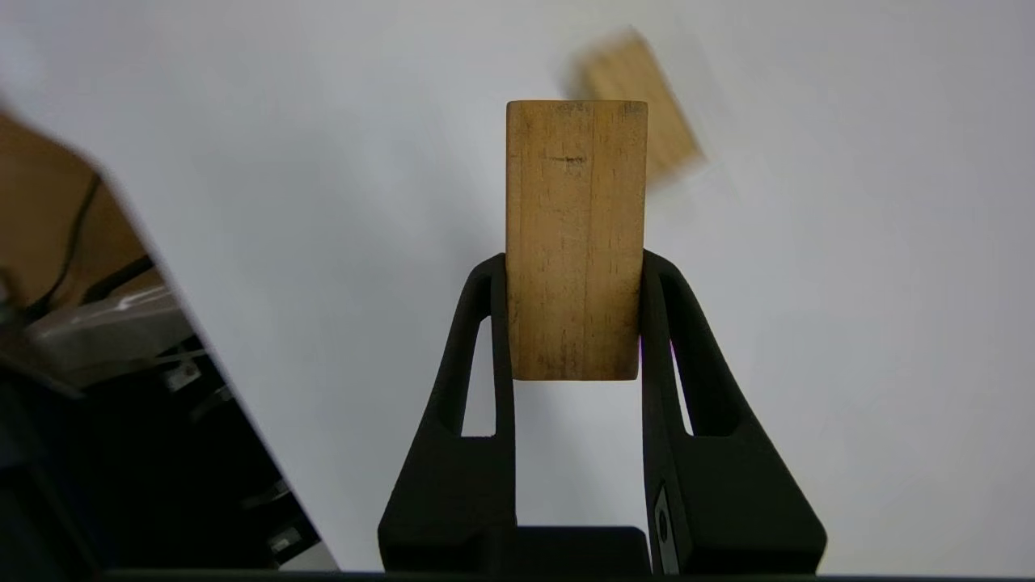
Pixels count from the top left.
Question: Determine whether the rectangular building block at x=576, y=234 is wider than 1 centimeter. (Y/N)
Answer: Y

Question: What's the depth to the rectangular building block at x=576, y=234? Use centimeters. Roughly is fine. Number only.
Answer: 12

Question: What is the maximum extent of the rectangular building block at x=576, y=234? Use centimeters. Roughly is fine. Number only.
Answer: 6

